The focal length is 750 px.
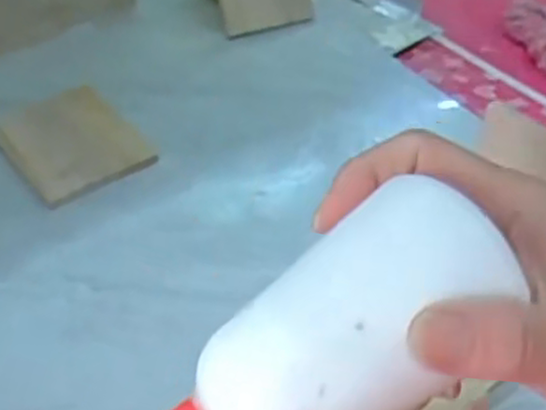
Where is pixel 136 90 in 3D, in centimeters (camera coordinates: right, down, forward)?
(-11.2, -9.4, 61.1)

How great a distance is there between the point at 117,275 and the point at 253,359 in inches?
10.46

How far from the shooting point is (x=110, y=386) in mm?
409

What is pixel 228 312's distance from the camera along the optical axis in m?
0.452

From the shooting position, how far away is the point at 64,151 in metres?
0.540

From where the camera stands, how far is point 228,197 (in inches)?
20.96

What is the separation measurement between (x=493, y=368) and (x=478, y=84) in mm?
499

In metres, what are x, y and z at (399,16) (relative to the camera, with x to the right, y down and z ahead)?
(0.126, -0.187, 0.742)

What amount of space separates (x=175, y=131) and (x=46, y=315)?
187 mm

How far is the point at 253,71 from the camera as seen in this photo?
62.9 centimetres

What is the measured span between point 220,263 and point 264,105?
16.7 cm

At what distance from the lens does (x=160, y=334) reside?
435 millimetres

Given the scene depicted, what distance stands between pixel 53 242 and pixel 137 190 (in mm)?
72

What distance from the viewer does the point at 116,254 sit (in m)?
0.482

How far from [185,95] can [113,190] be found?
119mm

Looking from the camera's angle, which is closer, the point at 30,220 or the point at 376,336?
the point at 376,336

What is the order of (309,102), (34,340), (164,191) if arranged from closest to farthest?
(34,340) → (164,191) → (309,102)

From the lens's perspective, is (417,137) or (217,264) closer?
(417,137)

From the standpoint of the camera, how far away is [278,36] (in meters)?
0.677

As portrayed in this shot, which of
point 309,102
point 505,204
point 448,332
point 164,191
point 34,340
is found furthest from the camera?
point 309,102

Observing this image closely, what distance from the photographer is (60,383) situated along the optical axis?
41.3 centimetres

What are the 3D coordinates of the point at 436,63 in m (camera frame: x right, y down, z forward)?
(0.152, -0.132, 0.696)

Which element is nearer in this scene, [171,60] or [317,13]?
[171,60]
